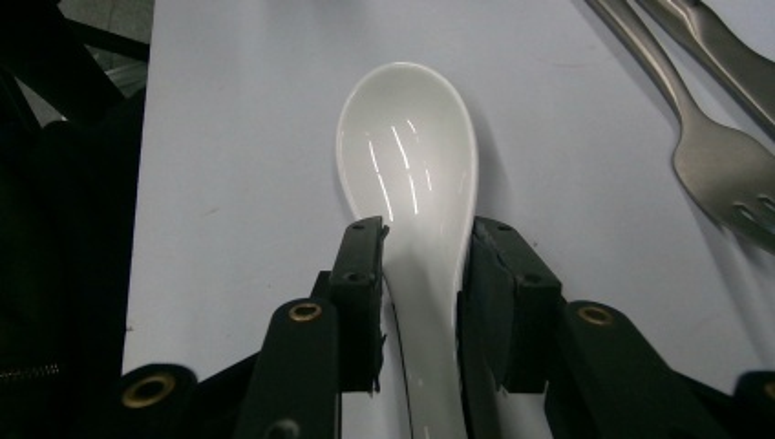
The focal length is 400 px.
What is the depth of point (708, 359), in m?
0.091
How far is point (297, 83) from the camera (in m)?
0.152
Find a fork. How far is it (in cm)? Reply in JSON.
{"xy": [722, 161], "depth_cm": 10.6}
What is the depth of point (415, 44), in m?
0.147
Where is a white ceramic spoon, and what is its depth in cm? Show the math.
Pixel: (408, 160)
Edges: (406, 63), (406, 383)
Size in the image = 383 - 63 = 320 px
Actual size ≈ 8.2 cm
Depth = focal length * actual size / size in the image = 400 * 8.2 / 320 = 10.2 cm
